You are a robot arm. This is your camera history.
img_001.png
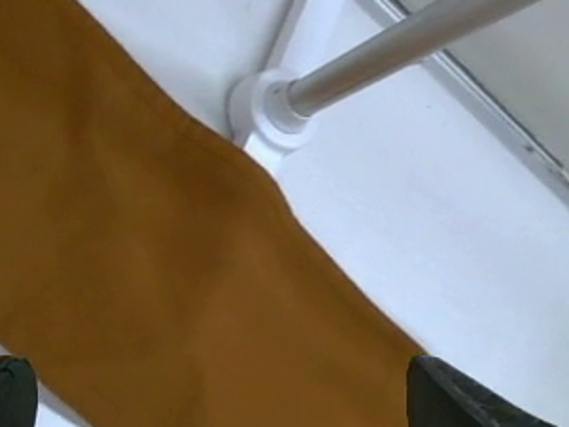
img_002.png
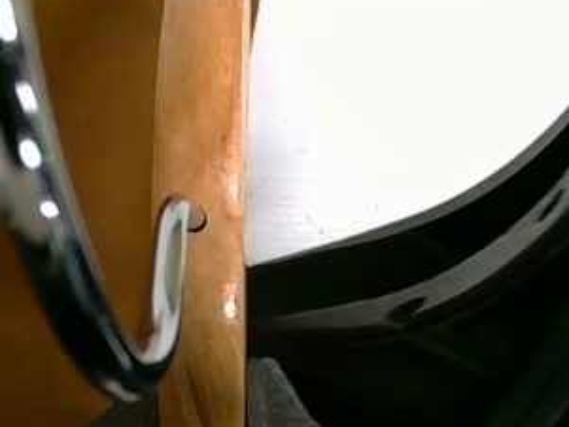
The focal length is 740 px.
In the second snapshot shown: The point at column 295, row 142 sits 0.265 m from the camera.
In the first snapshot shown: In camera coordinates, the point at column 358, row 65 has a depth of 0.431 m.
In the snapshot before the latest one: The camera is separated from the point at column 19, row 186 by 0.421 m.
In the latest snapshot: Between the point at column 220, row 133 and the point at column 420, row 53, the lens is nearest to the point at column 220, row 133.
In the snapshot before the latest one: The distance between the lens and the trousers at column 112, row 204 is 0.443 m.
